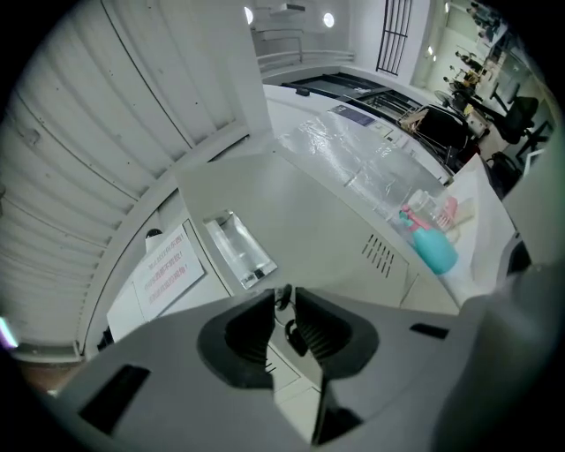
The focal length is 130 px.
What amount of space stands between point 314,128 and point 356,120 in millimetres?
1043

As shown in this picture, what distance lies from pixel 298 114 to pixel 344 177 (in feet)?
4.44

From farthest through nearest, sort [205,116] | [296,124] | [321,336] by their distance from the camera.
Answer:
1. [296,124]
2. [205,116]
3. [321,336]

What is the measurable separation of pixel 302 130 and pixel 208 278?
1.992ft

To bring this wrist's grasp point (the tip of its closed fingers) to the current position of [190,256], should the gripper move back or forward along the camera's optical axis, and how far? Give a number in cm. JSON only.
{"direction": "forward", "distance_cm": 14.6}

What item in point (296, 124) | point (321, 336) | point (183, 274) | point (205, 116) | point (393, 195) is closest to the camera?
point (321, 336)

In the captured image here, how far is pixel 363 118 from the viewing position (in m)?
1.04

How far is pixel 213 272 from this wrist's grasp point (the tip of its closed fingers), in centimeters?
20.1

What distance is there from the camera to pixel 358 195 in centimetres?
34.9

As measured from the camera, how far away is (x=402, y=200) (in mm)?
326

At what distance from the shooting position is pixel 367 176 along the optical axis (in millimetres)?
370

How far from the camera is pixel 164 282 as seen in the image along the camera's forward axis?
236mm

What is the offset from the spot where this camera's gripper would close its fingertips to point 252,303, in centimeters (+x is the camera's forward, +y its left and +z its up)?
(-3.5, 2.8, 0.5)

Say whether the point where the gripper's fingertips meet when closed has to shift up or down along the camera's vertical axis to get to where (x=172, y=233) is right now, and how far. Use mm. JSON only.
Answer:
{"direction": "up", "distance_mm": 33}

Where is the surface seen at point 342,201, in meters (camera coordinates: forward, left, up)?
(0.261, -0.124, 0.050)

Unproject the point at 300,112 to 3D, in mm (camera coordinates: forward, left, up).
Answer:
(1215, -191, 1263)

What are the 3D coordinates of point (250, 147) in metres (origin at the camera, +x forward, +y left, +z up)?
(1.063, 0.294, 0.690)

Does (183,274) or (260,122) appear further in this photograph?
(260,122)

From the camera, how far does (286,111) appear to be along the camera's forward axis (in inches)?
49.41

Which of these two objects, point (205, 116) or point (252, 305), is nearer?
point (252, 305)

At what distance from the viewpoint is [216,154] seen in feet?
3.45

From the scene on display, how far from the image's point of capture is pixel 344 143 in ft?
1.42

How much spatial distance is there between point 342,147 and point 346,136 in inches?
3.43

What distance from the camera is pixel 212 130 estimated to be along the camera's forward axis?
1008mm

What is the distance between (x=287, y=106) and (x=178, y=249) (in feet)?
6.13

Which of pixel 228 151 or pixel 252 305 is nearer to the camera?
pixel 252 305

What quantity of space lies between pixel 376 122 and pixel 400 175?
124.0 cm
